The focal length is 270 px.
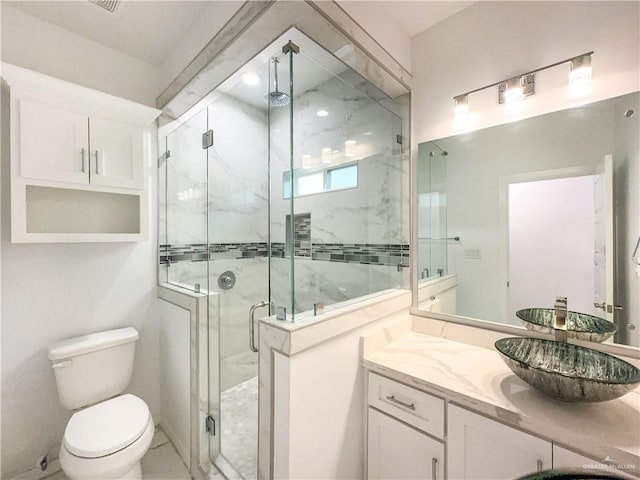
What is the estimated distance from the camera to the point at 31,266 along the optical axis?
161cm

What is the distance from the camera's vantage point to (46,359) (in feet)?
5.41

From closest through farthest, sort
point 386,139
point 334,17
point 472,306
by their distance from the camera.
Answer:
1. point 334,17
2. point 472,306
3. point 386,139

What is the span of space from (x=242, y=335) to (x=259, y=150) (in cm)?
171

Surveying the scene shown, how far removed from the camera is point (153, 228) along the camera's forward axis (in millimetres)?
2094

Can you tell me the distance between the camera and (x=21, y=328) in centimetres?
158

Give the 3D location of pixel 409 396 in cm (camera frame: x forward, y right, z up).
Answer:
(121, 40, -70)

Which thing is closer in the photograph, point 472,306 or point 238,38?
point 238,38

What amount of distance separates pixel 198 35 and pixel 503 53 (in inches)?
67.9

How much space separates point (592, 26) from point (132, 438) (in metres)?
2.92

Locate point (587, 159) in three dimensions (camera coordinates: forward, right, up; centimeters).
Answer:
(125, 124, 37)

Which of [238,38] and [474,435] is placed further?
[238,38]

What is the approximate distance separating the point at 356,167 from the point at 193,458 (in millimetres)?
2242

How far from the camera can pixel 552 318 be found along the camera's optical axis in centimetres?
133

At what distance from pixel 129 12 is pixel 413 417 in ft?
8.65

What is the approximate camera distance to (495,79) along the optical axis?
4.88ft

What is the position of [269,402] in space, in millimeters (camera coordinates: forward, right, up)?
(1169, -218, -700)

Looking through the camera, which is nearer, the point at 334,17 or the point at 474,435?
the point at 474,435

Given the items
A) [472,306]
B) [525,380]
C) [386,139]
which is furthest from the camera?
[386,139]

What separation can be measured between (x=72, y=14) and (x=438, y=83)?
2220 millimetres

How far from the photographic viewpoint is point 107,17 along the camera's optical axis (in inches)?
63.8

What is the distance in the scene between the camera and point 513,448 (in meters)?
0.96

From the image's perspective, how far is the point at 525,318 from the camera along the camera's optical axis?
55.0 inches
